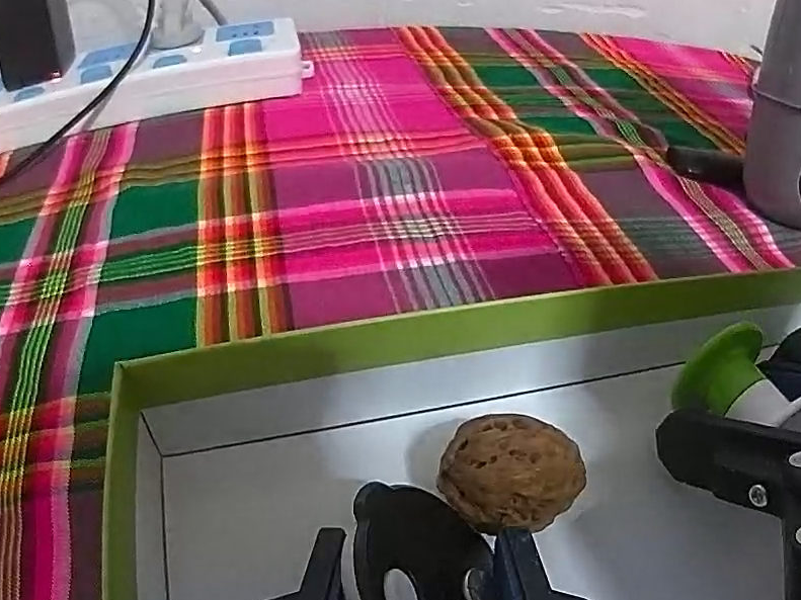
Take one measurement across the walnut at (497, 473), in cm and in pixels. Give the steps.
Physical span ~ 3.2 cm
Edge pixels: (439, 476), (585, 469)
Span in the image = sqrt((585 - 439)**2 + (476 - 469)**2) = 146 px
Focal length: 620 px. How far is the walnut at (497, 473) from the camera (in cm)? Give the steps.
Distance = focal length * physical span / span in the image = 620 * 3.2 / 146 = 13.6 cm
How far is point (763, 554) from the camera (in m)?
0.140
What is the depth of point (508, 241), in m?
0.218
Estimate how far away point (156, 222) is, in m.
0.218
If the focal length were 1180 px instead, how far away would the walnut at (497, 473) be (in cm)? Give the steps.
Distance = focal length * physical span / span in the image = 1180 * 3.2 / 146 = 25.9 cm
